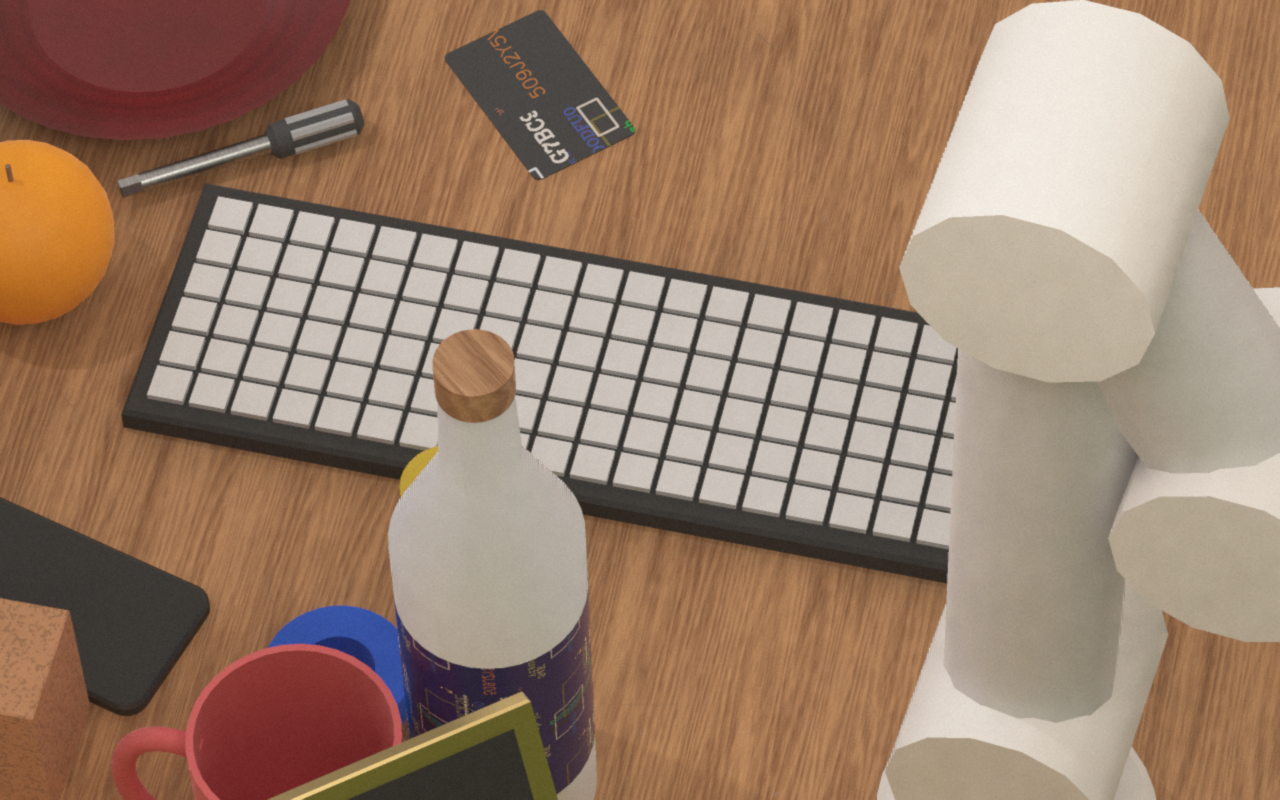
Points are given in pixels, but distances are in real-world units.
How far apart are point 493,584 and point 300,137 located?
0.417m

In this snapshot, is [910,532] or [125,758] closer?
[125,758]

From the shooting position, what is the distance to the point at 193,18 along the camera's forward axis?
2207mm

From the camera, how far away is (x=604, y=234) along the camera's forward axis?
2.137m

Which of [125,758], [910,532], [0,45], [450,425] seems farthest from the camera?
[0,45]

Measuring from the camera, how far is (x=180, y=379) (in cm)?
207.5

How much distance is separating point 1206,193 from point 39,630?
0.575m

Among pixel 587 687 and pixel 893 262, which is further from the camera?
pixel 893 262

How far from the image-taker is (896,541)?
79.69 inches

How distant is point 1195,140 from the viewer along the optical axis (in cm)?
157.4

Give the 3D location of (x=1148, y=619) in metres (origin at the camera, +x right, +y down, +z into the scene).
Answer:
(0.198, 0.086, 1.851)

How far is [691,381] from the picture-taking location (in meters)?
2.070

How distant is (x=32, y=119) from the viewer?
7.059 feet

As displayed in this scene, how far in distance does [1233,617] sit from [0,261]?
2.039ft

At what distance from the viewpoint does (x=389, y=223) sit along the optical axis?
6.972 ft

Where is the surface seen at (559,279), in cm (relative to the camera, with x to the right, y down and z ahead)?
(-3.6, -5.3, 210.2)

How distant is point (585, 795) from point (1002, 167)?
19.40 inches
